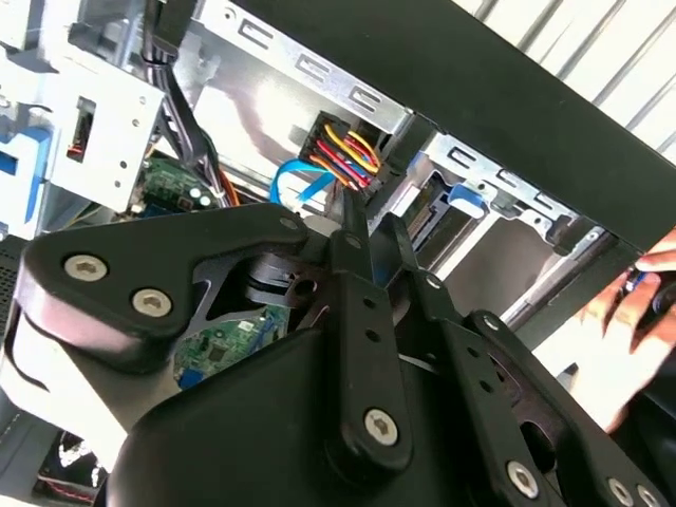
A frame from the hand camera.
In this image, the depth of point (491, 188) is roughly 19 centimetres.
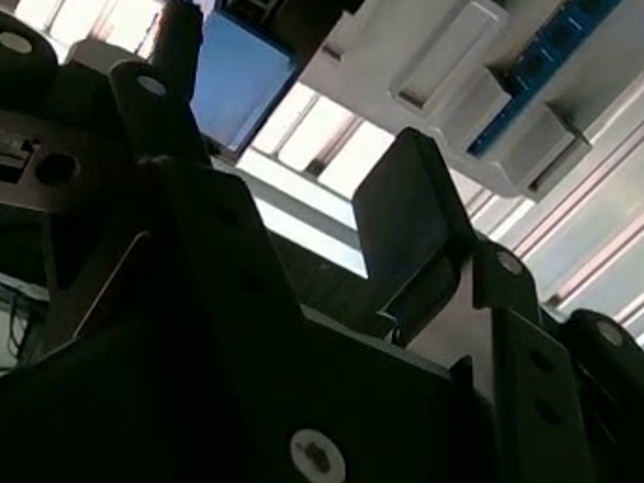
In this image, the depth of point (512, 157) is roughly 34 centimetres.
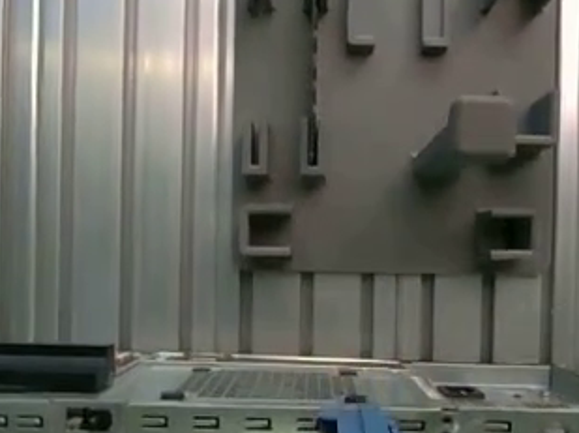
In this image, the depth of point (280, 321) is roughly 48 centimetres.
